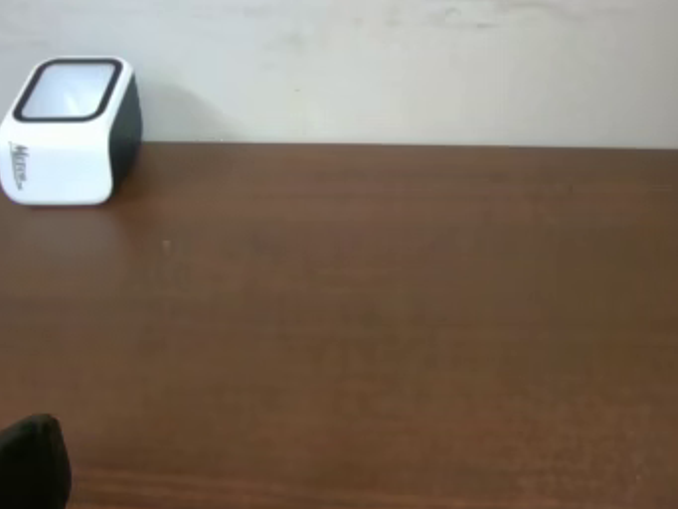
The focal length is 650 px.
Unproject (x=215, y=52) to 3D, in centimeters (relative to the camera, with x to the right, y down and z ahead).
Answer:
(-11.3, -18.7, 59.4)

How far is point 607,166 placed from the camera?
575mm

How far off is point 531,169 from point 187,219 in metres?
0.30

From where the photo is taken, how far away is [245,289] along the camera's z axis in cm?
42.8

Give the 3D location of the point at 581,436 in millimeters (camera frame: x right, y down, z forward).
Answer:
(119, 89, 314)

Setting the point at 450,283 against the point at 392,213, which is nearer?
the point at 450,283

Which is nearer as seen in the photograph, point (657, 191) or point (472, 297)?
point (472, 297)

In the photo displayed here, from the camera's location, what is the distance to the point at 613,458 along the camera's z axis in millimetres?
302

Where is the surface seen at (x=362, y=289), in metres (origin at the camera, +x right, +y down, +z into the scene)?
(0.016, 0.022, 0.424)

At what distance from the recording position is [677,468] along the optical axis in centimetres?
29.6

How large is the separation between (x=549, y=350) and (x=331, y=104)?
1.118ft

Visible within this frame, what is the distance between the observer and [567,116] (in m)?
0.59

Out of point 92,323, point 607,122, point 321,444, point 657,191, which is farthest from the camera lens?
point 607,122

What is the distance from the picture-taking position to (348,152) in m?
0.61

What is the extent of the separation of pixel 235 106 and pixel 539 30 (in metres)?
0.29

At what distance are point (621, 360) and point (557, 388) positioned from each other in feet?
0.15

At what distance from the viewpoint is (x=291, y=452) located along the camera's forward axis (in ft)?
1.03

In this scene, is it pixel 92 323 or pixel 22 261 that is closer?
pixel 92 323

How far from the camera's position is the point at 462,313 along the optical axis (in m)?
0.40

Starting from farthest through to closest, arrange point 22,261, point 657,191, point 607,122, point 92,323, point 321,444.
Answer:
point 607,122 → point 657,191 → point 22,261 → point 92,323 → point 321,444

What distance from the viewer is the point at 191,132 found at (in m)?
0.64

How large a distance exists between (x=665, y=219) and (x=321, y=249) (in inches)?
10.59

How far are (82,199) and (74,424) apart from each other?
242mm
